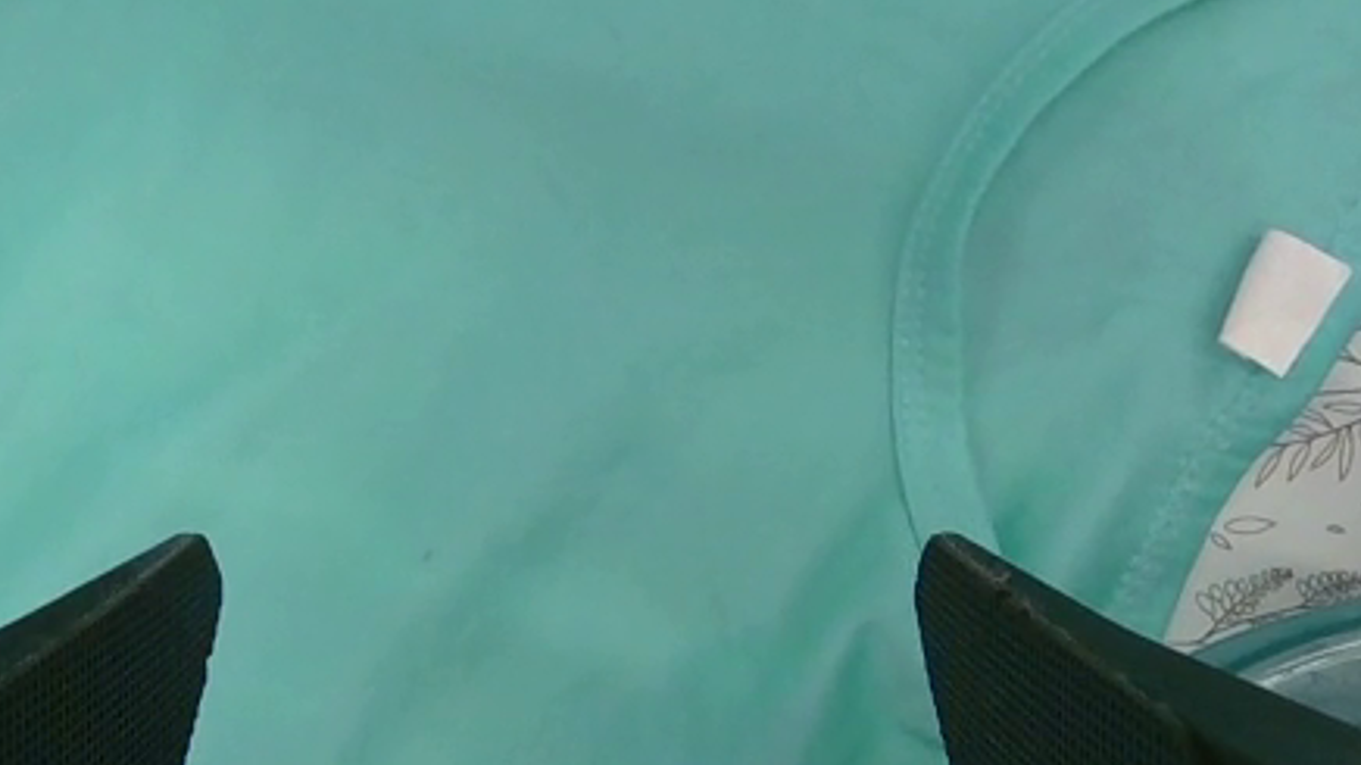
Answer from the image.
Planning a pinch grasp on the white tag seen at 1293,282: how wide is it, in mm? 17 mm
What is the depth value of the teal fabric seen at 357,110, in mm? 272 mm
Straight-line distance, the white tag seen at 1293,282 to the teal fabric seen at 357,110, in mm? 198 mm
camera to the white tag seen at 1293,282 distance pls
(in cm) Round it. 24 cm
